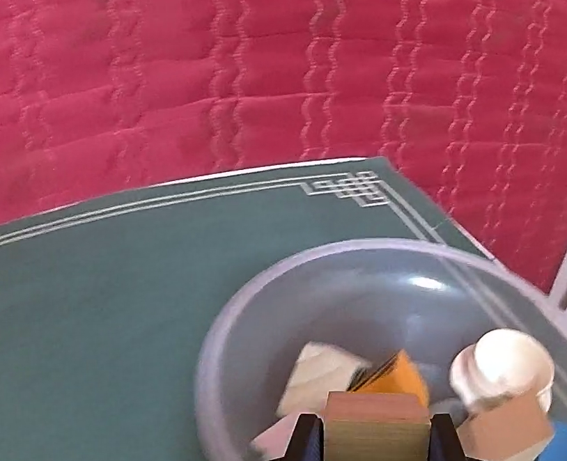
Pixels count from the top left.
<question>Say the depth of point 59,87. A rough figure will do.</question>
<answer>approximately 0.36 m</answer>
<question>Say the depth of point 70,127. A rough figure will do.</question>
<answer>approximately 0.38 m</answer>
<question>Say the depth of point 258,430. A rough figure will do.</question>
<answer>approximately 0.19 m</answer>
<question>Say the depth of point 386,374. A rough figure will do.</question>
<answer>approximately 0.19 m</answer>
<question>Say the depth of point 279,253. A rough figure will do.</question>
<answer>approximately 0.33 m</answer>
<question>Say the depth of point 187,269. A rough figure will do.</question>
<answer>approximately 0.32 m</answer>
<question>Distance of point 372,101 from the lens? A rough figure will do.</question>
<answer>approximately 0.47 m</answer>
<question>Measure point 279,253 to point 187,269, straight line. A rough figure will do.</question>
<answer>approximately 0.07 m</answer>
